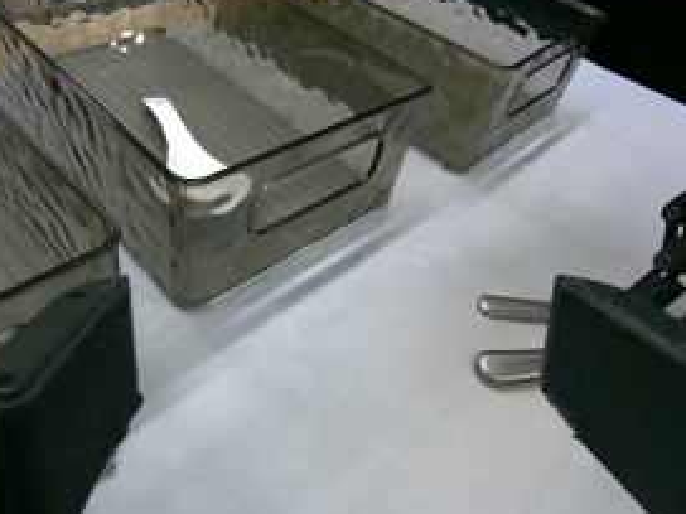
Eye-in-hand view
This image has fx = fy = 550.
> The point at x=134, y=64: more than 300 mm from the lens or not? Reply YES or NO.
YES
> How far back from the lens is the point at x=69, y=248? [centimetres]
I'd say 21.5 cm.
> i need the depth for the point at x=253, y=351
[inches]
Approximately 9.4 in.
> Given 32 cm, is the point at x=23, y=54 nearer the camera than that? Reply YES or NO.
YES
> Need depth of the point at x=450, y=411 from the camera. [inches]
It's 9.4 in away.
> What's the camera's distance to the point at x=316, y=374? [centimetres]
I'd say 23.8 cm.
